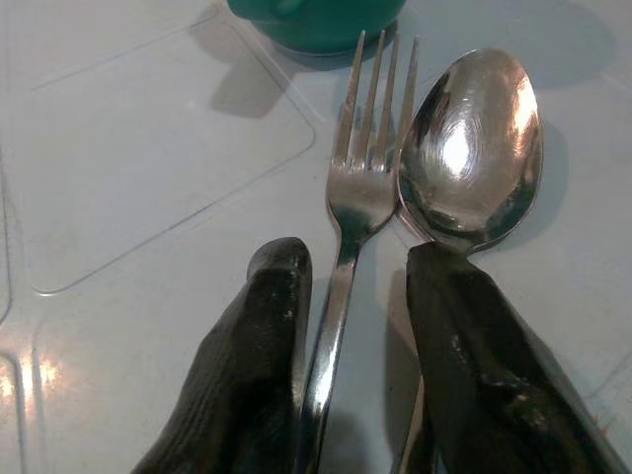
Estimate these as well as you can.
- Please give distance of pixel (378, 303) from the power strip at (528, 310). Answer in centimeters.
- power strip not visible
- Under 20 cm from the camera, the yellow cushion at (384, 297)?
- not found
